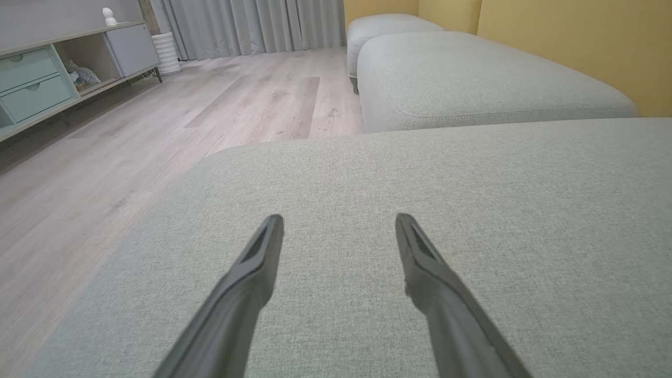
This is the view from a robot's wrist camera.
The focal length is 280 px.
1. For pixel column 370, row 6 and pixel column 635, row 268, how much farther from the camera is the first?
(A) 124.0 cm
(B) 64.1 cm
(C) 239.9 cm
(D) 33.1 cm
C
2. Work out how far pixel column 635, row 268 is from pixel column 346, row 173.
(A) 46.7 cm
(B) 9.0 cm
(C) 15.6 cm
(D) 27.0 cm
D
3. Which is nearer in depth, pixel column 47, row 363 or pixel column 346, row 173?
(A) pixel column 47, row 363
(B) pixel column 346, row 173
A
4. Which is closest to the camera between pixel column 41, row 238 and pixel column 272, row 314?
(A) pixel column 272, row 314
(B) pixel column 41, row 238
A
5. Does pixel column 459, row 49 sit beyond the 200 cm mark from the camera?
(A) No
(B) Yes
A
